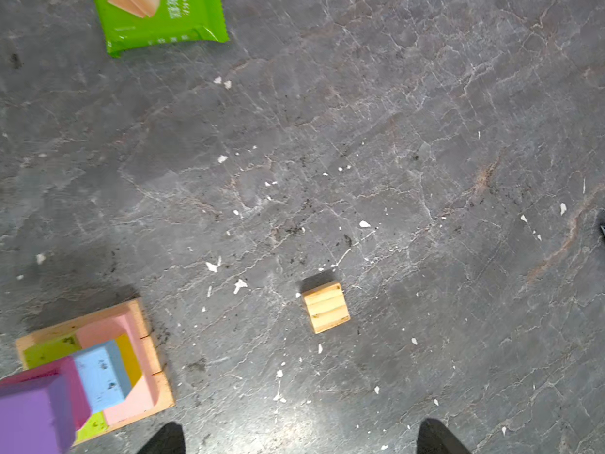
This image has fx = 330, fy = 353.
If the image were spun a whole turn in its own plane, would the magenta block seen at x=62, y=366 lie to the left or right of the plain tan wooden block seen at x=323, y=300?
Left
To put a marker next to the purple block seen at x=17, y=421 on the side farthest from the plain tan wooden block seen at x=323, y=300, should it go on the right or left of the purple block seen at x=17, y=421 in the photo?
Left
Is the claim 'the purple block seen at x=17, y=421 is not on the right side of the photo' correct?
Yes
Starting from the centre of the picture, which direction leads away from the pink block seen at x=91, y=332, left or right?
Right
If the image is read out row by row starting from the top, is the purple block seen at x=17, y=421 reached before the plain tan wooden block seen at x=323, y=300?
No
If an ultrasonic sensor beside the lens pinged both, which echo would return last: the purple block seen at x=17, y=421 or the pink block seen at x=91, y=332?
The pink block
